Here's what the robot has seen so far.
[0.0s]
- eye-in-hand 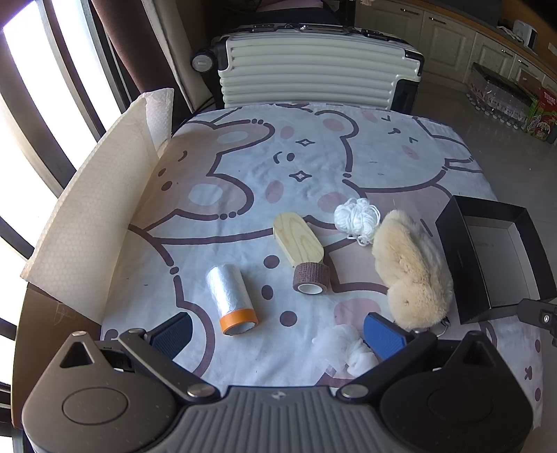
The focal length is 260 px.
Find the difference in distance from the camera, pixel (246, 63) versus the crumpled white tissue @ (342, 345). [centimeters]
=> About 20.0 cm.
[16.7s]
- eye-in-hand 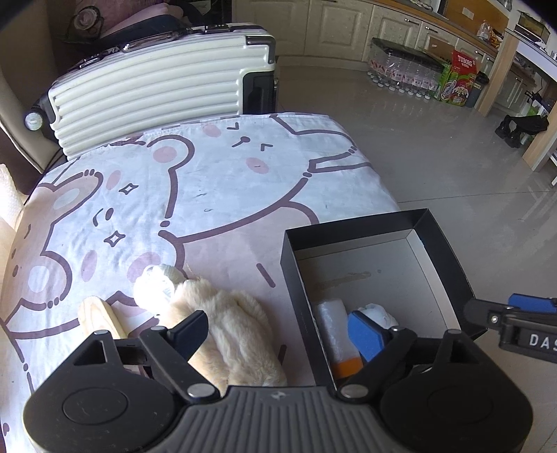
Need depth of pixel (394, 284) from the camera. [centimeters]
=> About 31.1 cm.
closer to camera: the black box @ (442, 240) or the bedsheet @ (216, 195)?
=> The black box.
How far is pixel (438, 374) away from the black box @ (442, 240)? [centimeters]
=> About 27.6 cm.
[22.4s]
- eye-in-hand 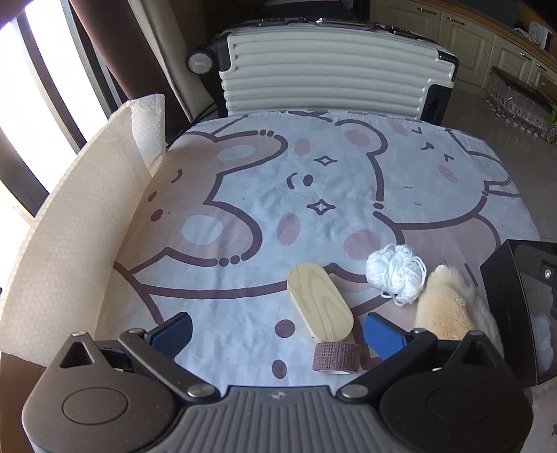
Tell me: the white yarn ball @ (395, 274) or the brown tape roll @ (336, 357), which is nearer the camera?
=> The brown tape roll.
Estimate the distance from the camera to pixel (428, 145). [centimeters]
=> About 41.0 cm.
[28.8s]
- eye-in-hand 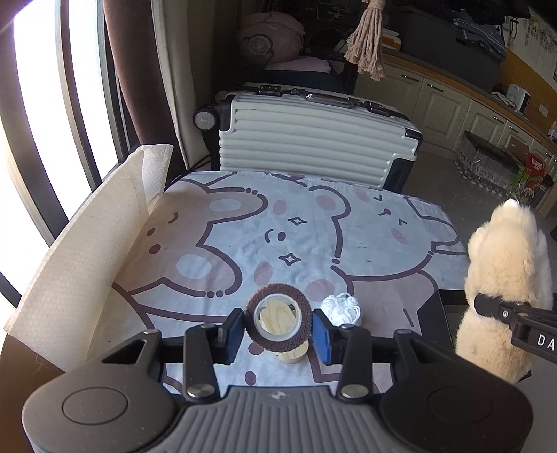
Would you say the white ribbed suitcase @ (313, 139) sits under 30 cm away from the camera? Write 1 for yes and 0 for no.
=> 0
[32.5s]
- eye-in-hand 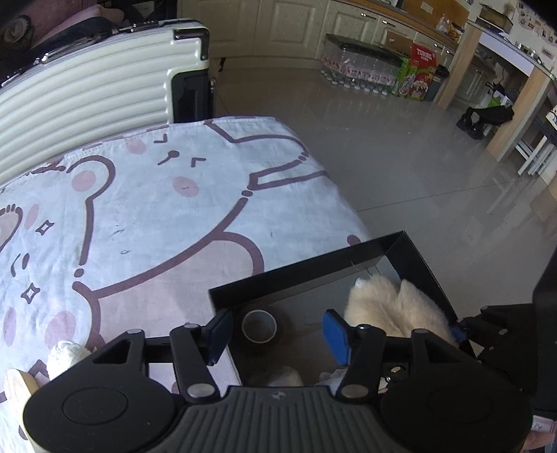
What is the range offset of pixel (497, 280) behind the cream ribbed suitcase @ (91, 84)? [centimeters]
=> About 30.3 cm.
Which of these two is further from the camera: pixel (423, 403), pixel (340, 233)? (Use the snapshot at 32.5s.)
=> Pixel (340, 233).
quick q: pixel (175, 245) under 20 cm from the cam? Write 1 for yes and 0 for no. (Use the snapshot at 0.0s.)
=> 0
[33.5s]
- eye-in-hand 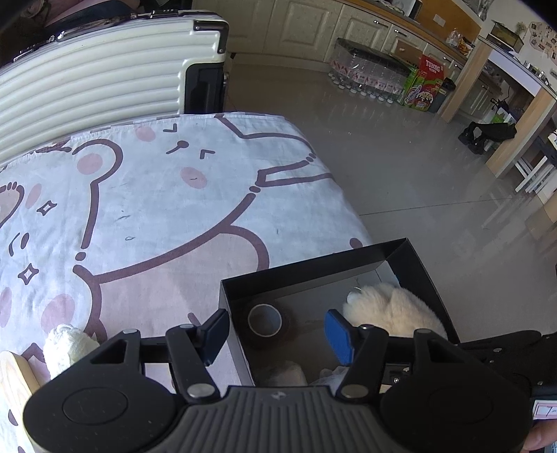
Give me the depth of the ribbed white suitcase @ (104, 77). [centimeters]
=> About 26.4 cm.
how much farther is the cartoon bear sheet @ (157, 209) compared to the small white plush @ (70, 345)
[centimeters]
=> About 13.7 cm.
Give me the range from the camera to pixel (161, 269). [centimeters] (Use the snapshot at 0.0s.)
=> About 36.3 cm.
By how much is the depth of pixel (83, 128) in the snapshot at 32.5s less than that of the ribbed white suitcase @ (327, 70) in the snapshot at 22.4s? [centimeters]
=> 8.2 cm.
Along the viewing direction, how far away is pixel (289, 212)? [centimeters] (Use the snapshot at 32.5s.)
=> About 31.8 cm.
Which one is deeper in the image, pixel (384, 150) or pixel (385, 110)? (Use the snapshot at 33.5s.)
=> Pixel (385, 110).
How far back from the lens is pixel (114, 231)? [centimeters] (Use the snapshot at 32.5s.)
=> About 26.8 cm.
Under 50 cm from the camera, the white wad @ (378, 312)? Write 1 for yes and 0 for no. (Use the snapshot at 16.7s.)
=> 1
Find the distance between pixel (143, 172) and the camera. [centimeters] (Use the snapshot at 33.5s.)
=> About 30.9 cm.
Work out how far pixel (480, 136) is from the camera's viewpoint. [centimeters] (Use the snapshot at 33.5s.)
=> About 111.7 cm.
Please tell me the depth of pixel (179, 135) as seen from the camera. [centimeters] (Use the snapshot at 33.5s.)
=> About 35.9 cm.
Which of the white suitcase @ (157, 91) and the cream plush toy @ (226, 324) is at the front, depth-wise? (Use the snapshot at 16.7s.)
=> The cream plush toy.
